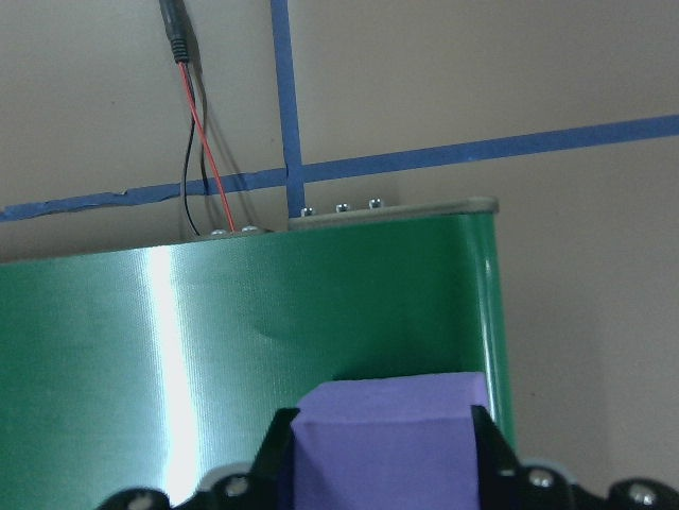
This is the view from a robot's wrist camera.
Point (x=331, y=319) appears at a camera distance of 19.5 centimeters.
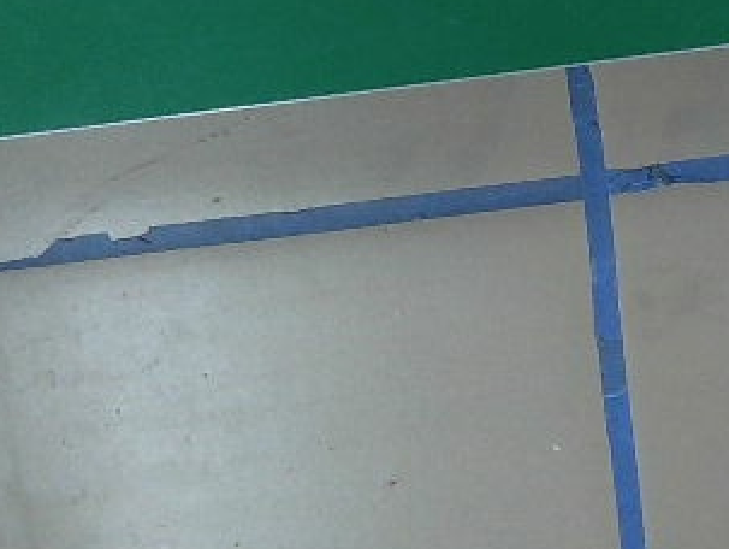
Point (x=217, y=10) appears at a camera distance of 36.5 centimeters.
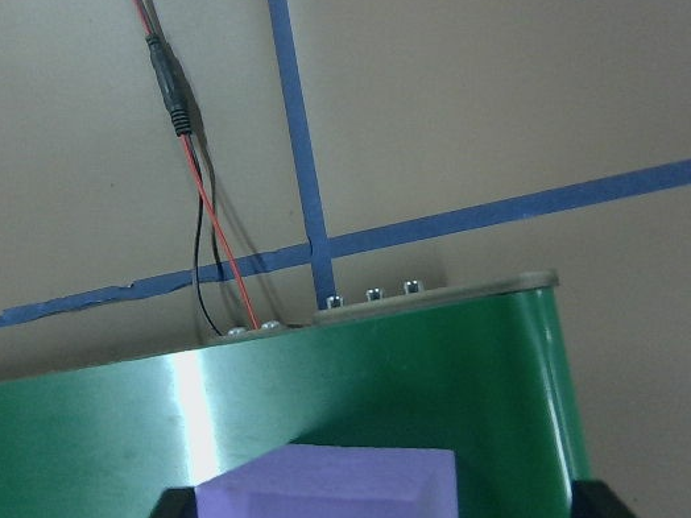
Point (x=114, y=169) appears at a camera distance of 33.1 centimeters.
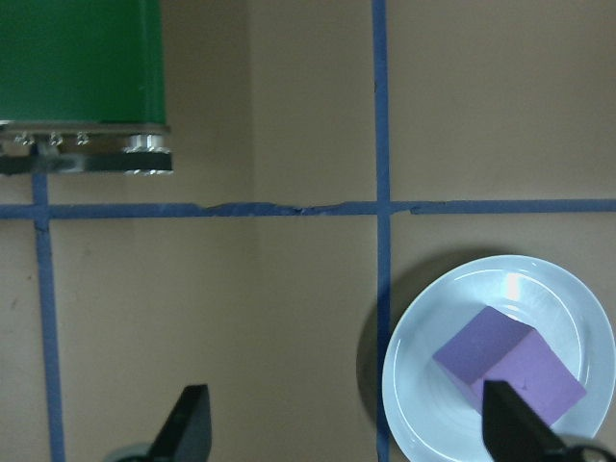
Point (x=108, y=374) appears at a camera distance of 32.2 centimeters.
